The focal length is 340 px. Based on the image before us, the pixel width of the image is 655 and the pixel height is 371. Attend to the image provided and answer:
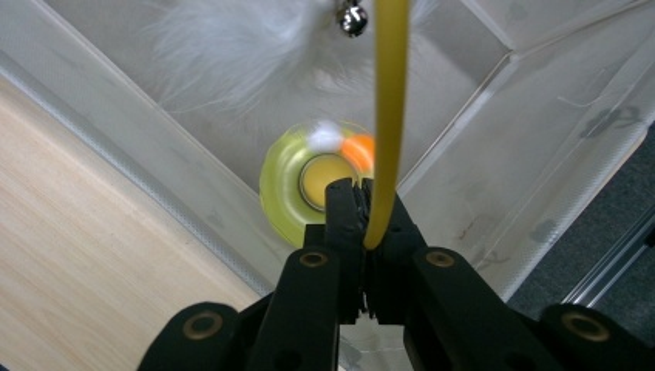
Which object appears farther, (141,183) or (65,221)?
(65,221)

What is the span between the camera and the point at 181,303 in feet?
1.059

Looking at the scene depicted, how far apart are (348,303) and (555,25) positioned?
0.302 m

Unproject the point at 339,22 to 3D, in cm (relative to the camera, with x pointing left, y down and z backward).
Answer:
(-1.1, -15.0, -30.9)

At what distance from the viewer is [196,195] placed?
175 mm

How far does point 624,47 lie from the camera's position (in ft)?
0.603

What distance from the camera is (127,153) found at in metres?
0.136

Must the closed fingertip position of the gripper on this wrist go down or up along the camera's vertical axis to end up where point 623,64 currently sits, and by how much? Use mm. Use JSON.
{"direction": "up", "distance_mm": 69}

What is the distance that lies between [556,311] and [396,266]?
3.2 cm

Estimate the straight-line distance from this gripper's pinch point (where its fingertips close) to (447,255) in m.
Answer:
0.042

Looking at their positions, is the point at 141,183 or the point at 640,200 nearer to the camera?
the point at 141,183

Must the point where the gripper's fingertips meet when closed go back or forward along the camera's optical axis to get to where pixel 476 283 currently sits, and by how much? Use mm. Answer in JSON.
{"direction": "back", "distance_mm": 48}

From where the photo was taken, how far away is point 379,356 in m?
0.147

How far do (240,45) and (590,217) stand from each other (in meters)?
1.143

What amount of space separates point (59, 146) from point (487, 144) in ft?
1.221

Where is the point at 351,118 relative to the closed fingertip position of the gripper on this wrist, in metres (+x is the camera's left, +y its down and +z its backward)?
(-0.014, -0.070, -0.206)

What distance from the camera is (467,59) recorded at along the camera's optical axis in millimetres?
319

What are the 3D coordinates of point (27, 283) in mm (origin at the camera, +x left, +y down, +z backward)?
(282, 93, -314)

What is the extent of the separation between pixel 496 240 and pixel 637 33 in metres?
0.142

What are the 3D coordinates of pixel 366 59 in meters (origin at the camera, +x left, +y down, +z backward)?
(-0.037, -0.118, -0.314)

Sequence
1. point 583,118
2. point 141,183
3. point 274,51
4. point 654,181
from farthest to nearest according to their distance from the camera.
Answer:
1. point 654,181
2. point 274,51
3. point 583,118
4. point 141,183

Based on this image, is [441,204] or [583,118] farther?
[441,204]

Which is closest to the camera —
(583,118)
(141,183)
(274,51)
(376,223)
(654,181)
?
(376,223)

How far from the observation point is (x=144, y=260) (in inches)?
12.55

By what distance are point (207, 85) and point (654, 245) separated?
134.4 cm

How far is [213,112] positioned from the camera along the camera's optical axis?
311mm

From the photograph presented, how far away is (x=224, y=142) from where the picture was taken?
0.314 meters
